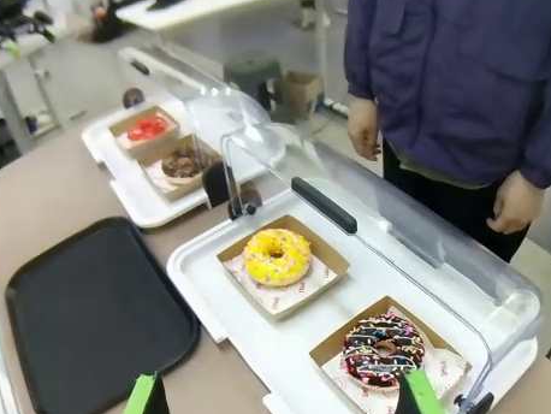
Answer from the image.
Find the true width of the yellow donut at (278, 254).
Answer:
0.088 metres
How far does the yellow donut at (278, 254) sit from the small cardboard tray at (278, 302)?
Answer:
0.066 metres
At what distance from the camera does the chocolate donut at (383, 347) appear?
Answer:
0.490 metres
